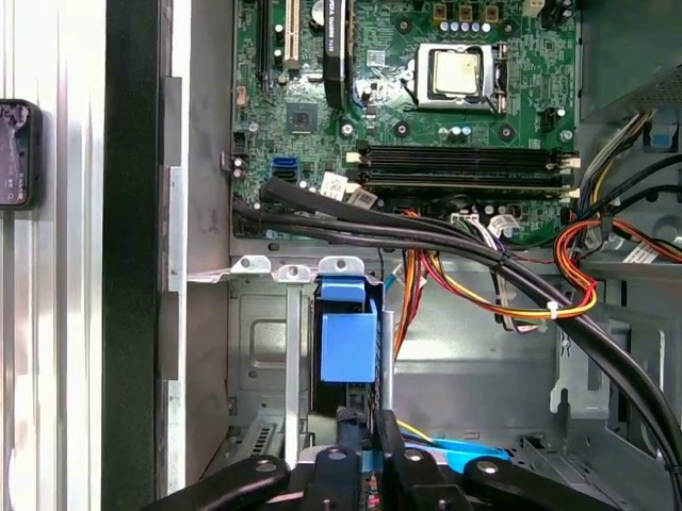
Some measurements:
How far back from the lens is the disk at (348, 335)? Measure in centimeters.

I'd estimate 15.9cm.

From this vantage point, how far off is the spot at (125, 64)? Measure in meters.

Close to 0.142m.

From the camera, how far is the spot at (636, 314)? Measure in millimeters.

Somewhere near 235mm.

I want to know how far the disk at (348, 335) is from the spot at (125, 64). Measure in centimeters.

Estimated: 12.3cm.

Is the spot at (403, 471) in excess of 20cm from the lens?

No

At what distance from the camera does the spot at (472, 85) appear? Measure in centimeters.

That's 29.2cm.

